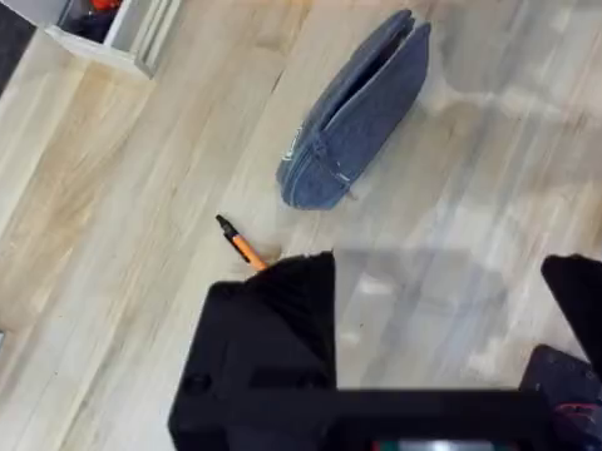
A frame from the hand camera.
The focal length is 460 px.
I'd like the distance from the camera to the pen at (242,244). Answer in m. About 0.512 m.
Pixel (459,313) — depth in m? About 0.474 m.
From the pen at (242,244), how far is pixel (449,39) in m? About 0.334 m.
